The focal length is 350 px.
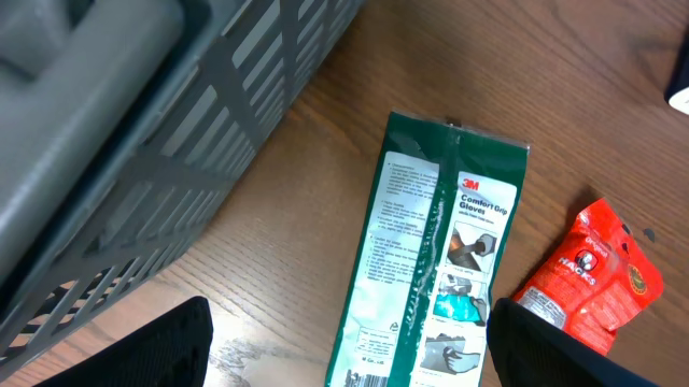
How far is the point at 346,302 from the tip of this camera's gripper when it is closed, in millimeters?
227

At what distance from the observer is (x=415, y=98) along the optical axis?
1.108ft

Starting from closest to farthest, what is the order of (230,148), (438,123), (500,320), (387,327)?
(500,320)
(230,148)
(387,327)
(438,123)

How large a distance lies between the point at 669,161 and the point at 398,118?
0.950 ft

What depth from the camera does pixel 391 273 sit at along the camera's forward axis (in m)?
0.312

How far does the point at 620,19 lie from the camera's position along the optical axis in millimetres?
366

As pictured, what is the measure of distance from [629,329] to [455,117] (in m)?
0.272

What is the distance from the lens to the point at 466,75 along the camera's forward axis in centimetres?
34.5

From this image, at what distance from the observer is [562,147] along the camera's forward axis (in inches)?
13.74

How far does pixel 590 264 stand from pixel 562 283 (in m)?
0.029

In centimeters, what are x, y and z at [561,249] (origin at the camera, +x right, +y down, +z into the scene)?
(19.9, 5.1, 32.2)

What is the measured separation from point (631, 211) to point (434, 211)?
0.214 m

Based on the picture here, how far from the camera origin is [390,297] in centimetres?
31.0

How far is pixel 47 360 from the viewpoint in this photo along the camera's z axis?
0.291 meters

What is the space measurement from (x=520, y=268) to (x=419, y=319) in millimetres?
114

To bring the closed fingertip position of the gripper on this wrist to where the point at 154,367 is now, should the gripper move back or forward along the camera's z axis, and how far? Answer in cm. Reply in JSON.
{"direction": "back", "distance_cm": 2.4}

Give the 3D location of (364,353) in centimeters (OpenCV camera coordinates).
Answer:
(1.5, 13.8, 30.4)

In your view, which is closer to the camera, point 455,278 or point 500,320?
point 500,320

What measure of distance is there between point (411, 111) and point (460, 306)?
0.610 ft

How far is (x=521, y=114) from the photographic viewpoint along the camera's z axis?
347 mm

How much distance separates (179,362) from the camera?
0.082 metres

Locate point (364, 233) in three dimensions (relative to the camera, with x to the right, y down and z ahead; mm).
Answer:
(16, 36, 317)

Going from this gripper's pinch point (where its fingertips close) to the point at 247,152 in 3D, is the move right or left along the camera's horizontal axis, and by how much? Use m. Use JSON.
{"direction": "left", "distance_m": 0.070}

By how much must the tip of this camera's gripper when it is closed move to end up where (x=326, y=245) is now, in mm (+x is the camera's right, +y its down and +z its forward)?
(-18, 13, 224)

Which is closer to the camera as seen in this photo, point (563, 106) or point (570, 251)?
point (570, 251)

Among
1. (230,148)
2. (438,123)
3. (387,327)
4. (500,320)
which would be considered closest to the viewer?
(500,320)
